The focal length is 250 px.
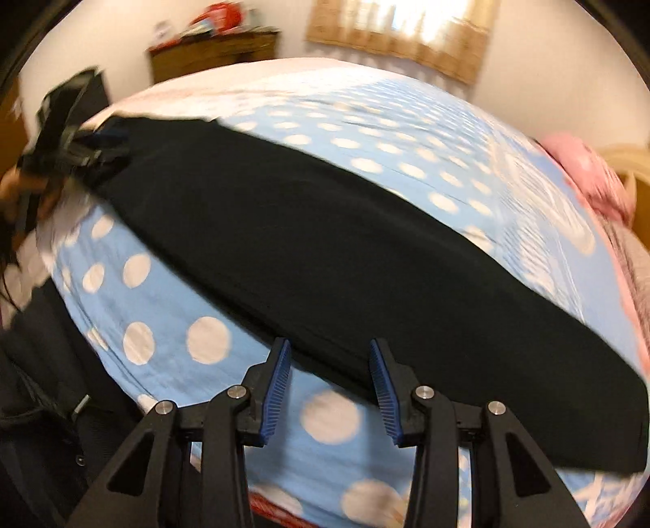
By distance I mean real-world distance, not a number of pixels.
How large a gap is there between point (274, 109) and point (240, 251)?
0.308m

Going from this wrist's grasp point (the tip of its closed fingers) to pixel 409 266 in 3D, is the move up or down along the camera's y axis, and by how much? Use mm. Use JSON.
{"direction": "up", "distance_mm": 45}

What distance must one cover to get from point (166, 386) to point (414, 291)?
0.549ft

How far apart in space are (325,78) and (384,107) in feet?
0.906

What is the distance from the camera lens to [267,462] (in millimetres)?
103

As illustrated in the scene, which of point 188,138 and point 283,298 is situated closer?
point 283,298

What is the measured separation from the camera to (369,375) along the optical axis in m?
0.123

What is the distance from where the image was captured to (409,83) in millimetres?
782

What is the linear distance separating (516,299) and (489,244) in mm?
64

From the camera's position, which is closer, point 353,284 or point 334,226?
point 353,284

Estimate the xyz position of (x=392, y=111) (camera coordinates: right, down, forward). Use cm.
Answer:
(12.9, -33.3, 40.2)

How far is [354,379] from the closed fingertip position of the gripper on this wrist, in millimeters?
22

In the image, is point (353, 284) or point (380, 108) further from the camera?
point (380, 108)

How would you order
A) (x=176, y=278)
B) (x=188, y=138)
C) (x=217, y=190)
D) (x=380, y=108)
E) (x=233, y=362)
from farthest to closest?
(x=380, y=108), (x=188, y=138), (x=217, y=190), (x=176, y=278), (x=233, y=362)

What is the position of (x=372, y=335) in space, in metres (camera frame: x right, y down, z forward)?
(0.025, 0.031, 0.136)

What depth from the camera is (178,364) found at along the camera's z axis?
129mm

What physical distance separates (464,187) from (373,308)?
0.226 m

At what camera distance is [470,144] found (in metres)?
0.377

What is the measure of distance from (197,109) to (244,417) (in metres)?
0.472

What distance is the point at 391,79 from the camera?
29.60 inches

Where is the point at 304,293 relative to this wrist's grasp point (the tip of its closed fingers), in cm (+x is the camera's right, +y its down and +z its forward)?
(-1.4, -2.9, 1.7)

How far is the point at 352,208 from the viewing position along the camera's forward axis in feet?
0.599

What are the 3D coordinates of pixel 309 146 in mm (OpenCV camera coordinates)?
(-20, -153, 257)

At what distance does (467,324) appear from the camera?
142 mm

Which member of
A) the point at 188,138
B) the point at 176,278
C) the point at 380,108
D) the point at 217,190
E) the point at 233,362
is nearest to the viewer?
the point at 233,362

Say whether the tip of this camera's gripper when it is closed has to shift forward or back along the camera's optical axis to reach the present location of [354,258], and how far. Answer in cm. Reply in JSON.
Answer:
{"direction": "forward", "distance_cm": 3.1}

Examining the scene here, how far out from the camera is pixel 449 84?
1.415 metres
